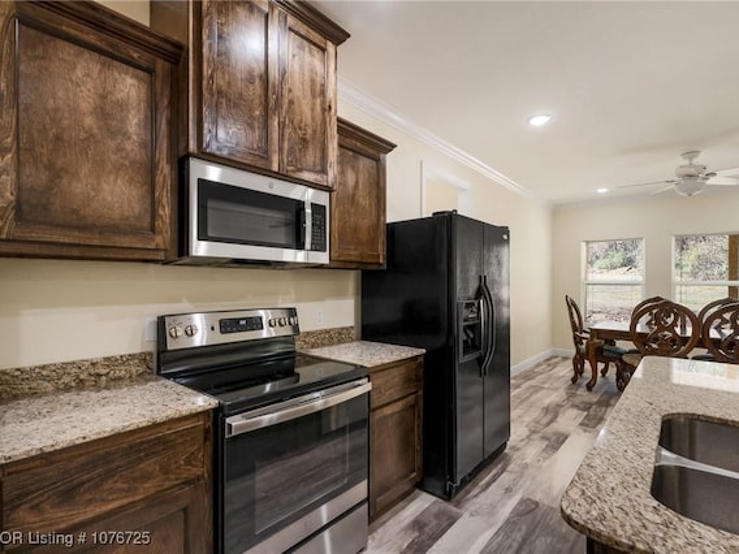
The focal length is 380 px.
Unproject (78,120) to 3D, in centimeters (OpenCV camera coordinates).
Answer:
(-102, -55, 132)

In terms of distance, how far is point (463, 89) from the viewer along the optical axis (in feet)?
8.67

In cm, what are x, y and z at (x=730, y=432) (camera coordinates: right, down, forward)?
(104, 45, 111)

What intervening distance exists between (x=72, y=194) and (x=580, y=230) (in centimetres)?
670

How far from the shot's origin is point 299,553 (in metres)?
1.57

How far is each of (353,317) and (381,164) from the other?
1.09 metres

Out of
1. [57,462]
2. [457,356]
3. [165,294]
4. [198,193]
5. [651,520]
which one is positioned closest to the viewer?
[651,520]

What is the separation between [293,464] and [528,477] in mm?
1815

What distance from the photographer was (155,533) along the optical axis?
3.98ft

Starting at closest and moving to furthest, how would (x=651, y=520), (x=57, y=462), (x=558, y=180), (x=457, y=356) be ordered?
(x=651, y=520) < (x=57, y=462) < (x=457, y=356) < (x=558, y=180)

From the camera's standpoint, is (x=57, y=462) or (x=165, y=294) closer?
(x=57, y=462)

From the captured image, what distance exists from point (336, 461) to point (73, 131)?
5.48 ft

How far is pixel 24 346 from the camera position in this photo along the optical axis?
55.2 inches

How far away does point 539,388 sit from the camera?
4.61 m

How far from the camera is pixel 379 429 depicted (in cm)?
206

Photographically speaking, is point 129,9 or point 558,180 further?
point 558,180

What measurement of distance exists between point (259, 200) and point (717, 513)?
1.81m

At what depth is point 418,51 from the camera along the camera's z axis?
222 centimetres

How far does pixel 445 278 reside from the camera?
7.47 ft

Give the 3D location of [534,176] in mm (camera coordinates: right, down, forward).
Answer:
(2075, -1275, 4827)

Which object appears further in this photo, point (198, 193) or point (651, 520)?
point (198, 193)

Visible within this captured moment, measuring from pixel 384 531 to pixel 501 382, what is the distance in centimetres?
134

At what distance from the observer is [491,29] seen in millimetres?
2019
